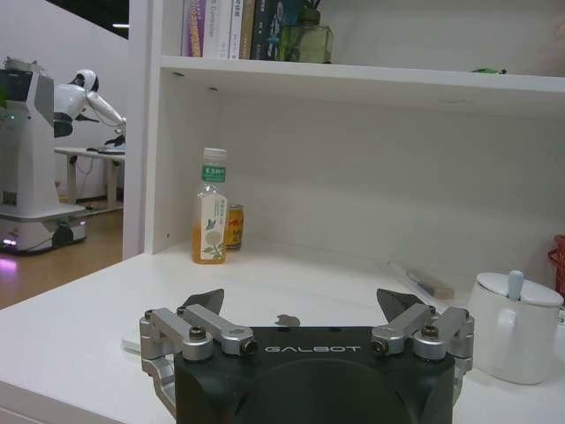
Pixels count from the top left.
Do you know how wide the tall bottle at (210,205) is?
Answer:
About 5.6 cm, judging by the image.
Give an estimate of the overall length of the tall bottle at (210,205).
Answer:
Around 20.1 cm, longest side.
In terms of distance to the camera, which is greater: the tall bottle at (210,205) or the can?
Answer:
Probably the can.
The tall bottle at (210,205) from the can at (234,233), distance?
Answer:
approx 11.7 cm
